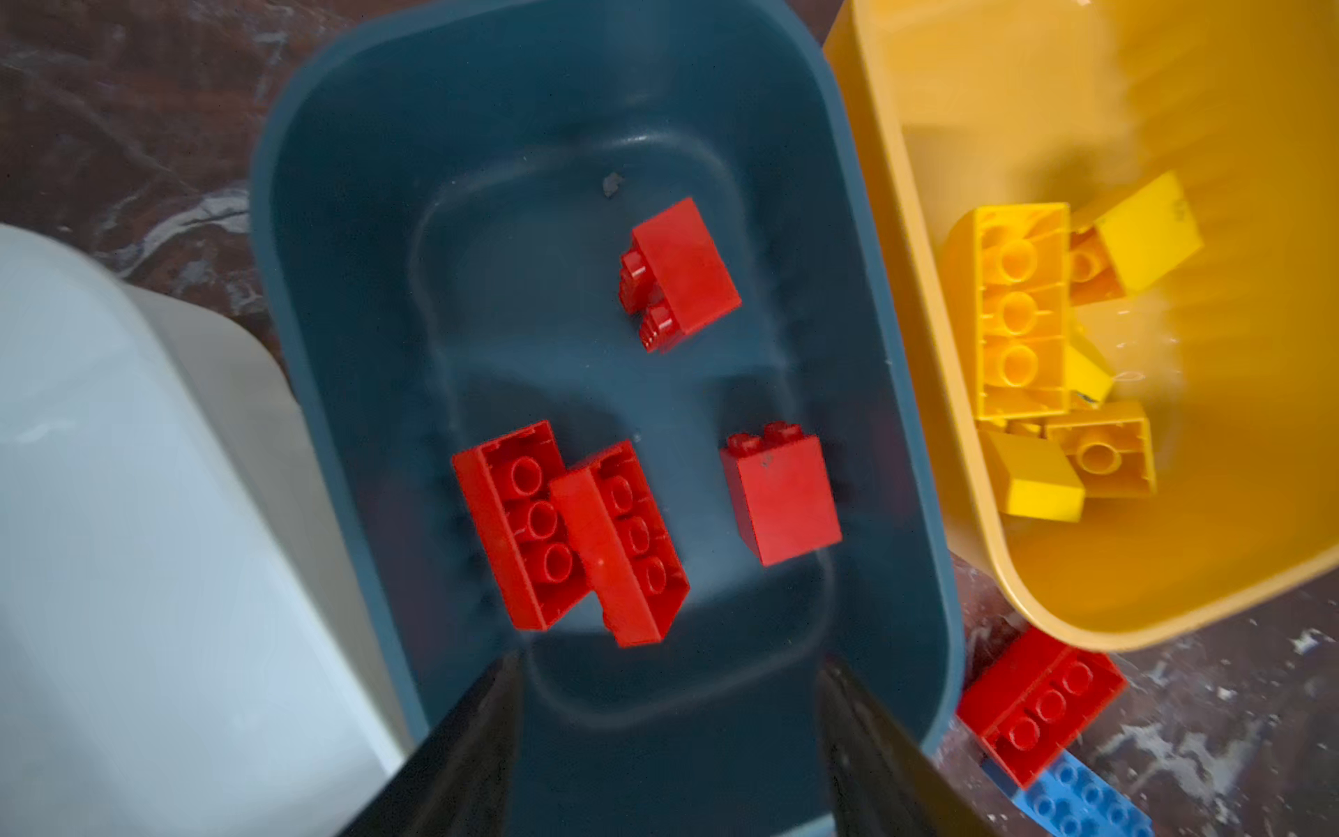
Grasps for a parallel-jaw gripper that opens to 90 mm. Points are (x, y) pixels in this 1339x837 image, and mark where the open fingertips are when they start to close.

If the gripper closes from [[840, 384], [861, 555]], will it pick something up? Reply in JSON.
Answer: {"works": false, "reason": "misses"}

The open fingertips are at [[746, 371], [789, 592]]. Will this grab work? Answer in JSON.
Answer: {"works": true}

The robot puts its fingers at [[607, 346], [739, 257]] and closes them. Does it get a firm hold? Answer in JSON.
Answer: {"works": true}

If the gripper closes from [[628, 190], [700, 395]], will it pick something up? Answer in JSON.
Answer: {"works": true}

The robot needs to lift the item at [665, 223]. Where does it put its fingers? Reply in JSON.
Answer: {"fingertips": [[609, 329], [728, 260]]}

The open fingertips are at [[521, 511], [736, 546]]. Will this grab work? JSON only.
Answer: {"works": false, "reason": "finger_hits_object"}

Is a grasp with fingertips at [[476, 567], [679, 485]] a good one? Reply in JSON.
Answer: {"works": false, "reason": "blocked"}

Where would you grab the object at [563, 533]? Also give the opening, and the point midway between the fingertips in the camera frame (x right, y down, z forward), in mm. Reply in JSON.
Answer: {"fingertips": [[582, 624], [623, 417]], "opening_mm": 79, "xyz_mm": [-26, 39, 187]}

